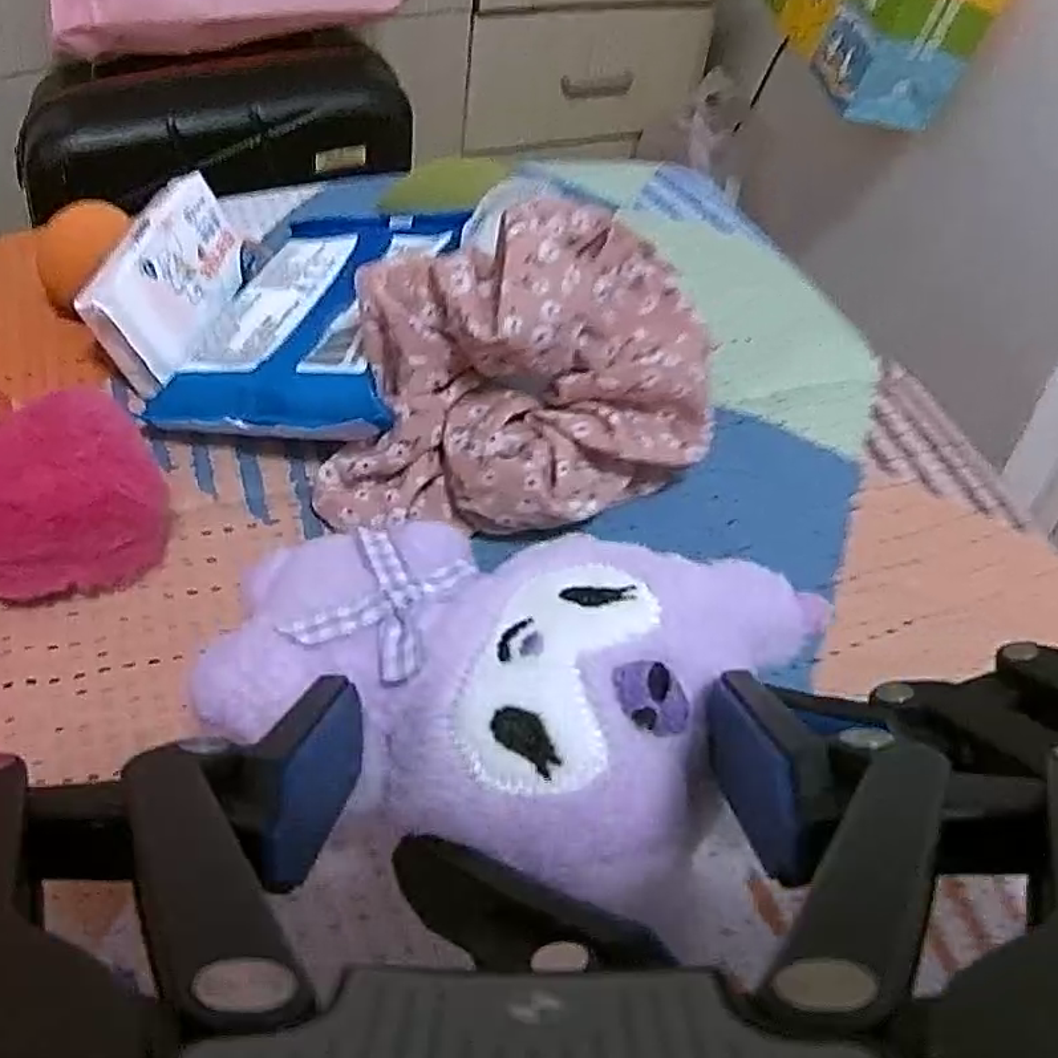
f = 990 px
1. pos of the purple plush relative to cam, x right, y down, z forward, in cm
[0.1, 3.7, 15.5]
